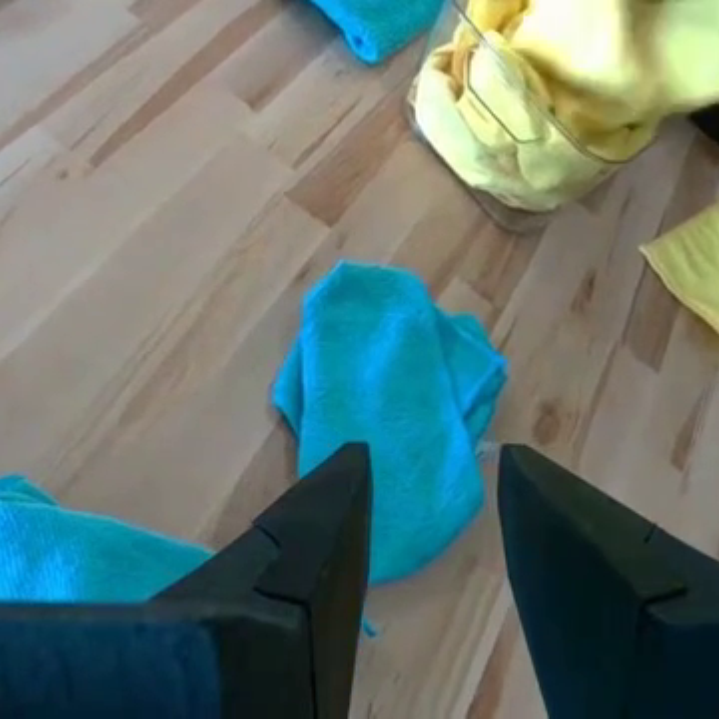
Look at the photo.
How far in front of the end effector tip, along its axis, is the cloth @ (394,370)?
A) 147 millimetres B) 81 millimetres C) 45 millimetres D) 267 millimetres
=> D
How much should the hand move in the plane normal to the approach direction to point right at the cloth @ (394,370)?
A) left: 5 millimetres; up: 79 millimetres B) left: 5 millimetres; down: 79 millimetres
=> B
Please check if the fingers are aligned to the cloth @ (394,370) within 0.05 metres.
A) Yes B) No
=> B
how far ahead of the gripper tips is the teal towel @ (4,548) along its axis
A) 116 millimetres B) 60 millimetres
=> A
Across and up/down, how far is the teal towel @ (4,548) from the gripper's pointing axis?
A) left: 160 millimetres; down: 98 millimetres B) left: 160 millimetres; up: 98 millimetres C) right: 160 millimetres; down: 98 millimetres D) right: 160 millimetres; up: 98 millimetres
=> A
